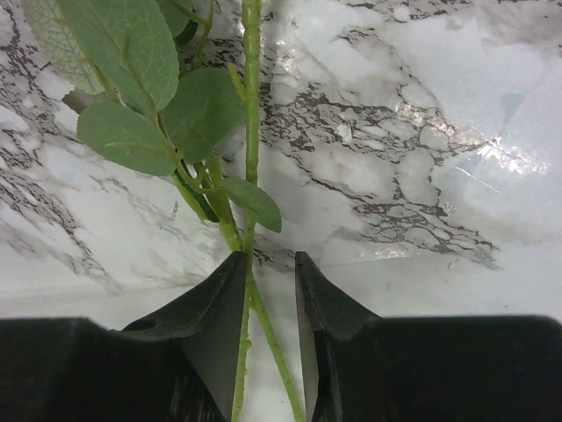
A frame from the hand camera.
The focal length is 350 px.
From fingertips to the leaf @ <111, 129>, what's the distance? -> Around 8 centimeters.
